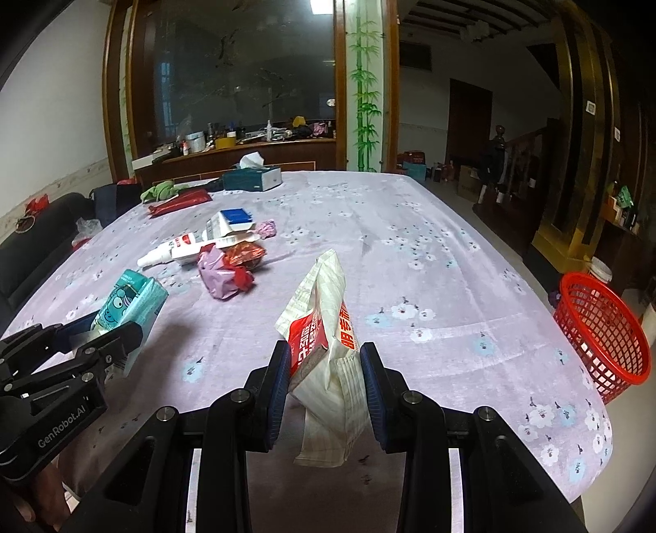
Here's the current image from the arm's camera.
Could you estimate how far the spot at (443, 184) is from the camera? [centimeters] I'd estimate 367.7 cm.
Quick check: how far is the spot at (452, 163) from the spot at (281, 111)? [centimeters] About 396.9 cm, straight-line.
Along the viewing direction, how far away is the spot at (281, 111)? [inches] It's roughly 41.5 in from the lens.
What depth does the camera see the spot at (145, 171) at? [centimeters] Around 107.8 cm.
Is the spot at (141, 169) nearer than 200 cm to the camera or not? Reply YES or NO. YES
